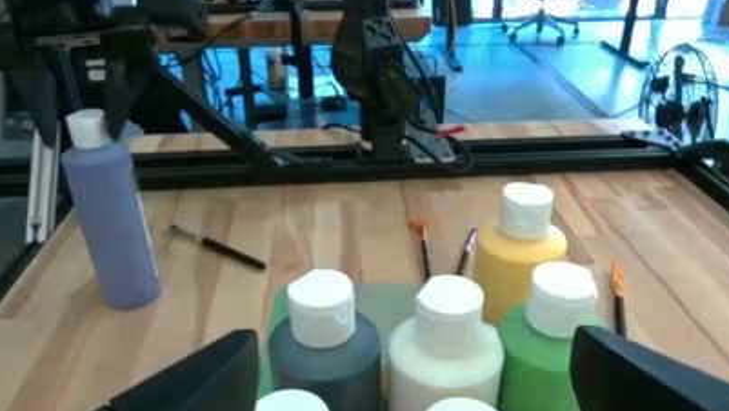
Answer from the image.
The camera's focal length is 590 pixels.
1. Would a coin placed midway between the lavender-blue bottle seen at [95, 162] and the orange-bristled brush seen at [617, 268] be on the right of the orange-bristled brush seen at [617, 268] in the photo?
no
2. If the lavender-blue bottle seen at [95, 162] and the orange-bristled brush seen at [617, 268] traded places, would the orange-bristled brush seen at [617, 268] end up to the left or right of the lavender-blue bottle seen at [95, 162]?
left
